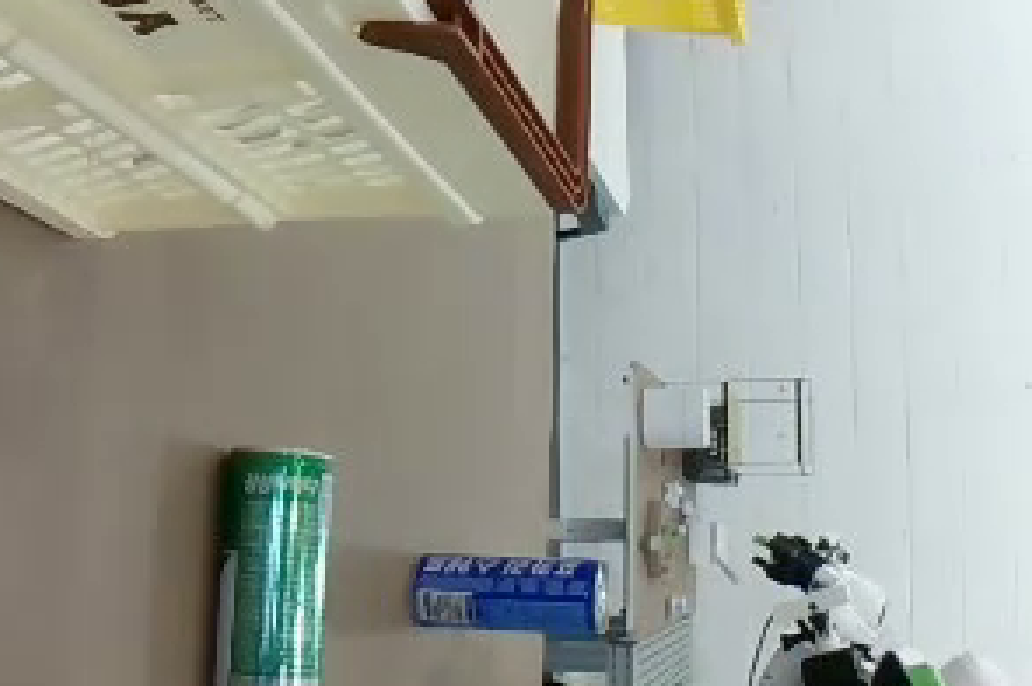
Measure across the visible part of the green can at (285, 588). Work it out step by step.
True span ~ 4.8 cm
Opposite edges: (221, 585), (322, 591)
Apparent span = sqrt((322 - 221)**2 + (591 - 585)**2) = 101 px
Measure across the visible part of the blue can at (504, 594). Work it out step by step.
True span ~ 12.9 cm
Opposite edges: (414, 592), (602, 598)
Apparent span = sqrt((602 - 414)**2 + (598 - 592)**2) = 188 px
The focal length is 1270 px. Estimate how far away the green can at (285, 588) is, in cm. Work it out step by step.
Depth = focal length * true span / apparent span = 1270 * 4.8 / 101 = 60.4 cm
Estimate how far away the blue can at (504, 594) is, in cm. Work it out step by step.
Depth = focal length * true span / apparent span = 1270 * 12.9 / 188 = 87.1 cm
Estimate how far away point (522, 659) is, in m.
1.132
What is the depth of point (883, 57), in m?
4.314
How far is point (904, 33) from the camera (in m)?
4.285
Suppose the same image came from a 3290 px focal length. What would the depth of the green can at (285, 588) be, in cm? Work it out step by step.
Depth = focal length * true span / apparent span = 3290 * 4.8 / 101 = 156.4 cm
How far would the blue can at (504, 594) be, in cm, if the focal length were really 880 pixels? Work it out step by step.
Depth = focal length * true span / apparent span = 880 * 12.9 / 188 = 60.4 cm
